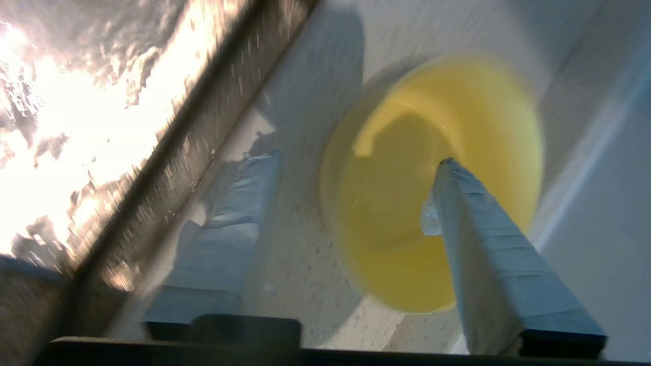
What depth does the camera see the bowl at pixel column 407, row 244 at (centimeters)? Answer in a sentence.
The range from the camera to the bowl at pixel column 407, row 244 is 19.8 centimeters.
From this vantage point, how far off is the surface at column 558, row 173 (centimeters)? Answer in a sentence.
The depth of the surface at column 558, row 173 is 21.2 centimeters.
The surface at column 353, row 188 — depth (centimeters)? Answer in a sentence.
The surface at column 353, row 188 has a depth from the camera of 18.5 centimeters.
Pick the nearer of the surface at column 376, row 346 and the surface at column 322, row 215. Answer in a sentence.
Between the surface at column 376, row 346 and the surface at column 322, row 215, the one more in the foreground is the surface at column 322, row 215.
